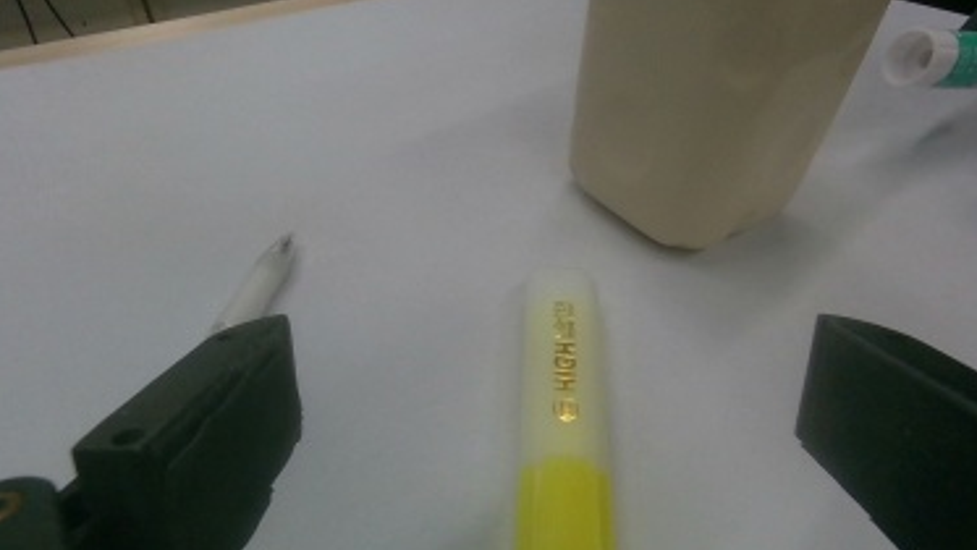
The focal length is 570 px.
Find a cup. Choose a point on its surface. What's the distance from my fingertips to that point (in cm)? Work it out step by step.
Where the fingertips would meet: at (538, 341), depth ~ 11.4 cm
Cup: at (716, 95), depth ~ 18.0 cm
Ahead = object depth - fingertip depth = 18.0 - 11.4 = 6.6 cm
Right of the fingertips ~ 6.2 cm
Down from the fingertips ~ -7.4 cm
Total distance = sqrt(ahead**2 + right**2 + down**2) = sqrt(6.6**2 + 6.2**2 + (-7.4)**2) = 11.7 cm
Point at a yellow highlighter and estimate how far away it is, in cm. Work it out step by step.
Pixel: (564, 441)
Opposite edges: (522, 445), (608, 445)
Span in pixels = 608 - 522 = 86 px
Physical span ~ 2.4 cm
Depth = focal length * physical span / span in pixels = 570 * 2.4 / 86 = 15.9 cm
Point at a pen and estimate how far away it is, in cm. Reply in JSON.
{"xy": [255, 281], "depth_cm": 20.2}
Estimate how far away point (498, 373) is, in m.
0.19
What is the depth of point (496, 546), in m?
0.15
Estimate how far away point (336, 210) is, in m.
0.25
